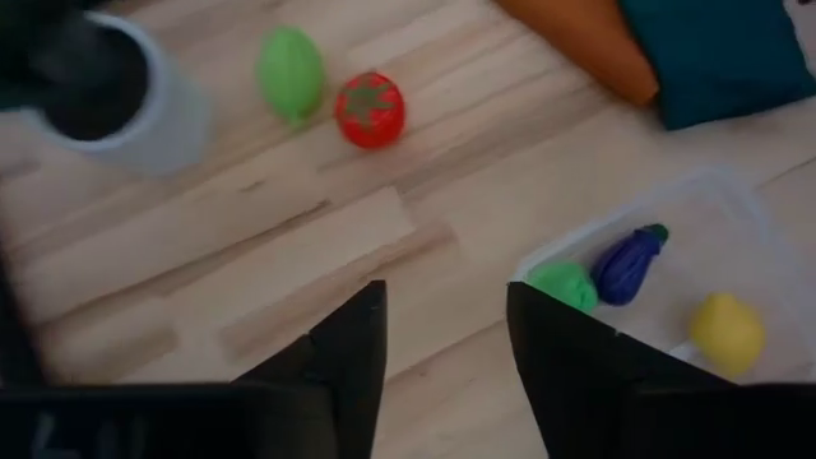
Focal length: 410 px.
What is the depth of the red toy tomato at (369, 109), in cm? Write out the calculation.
True size ≈ 5.2 cm
Edges: (354, 79), (387, 144)
Size in pixels = √((387 - 354)² + (144 - 79)²) = 73 px
Depth = focal length × true size / size in pixels = 410 × 5.2 / 73 = 29.2 cm
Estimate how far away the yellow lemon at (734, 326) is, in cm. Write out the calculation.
True size ≈ 4.6 cm
Edges: (706, 355), (753, 308)
Size in pixels = √((753 - 706)² + (355 - 308)²) = 66 px
Depth = focal length × true size / size in pixels = 410 × 4.6 / 66 = 28.6 cm
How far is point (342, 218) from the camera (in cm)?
33.3
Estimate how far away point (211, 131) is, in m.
0.339
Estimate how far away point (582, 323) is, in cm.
7.9
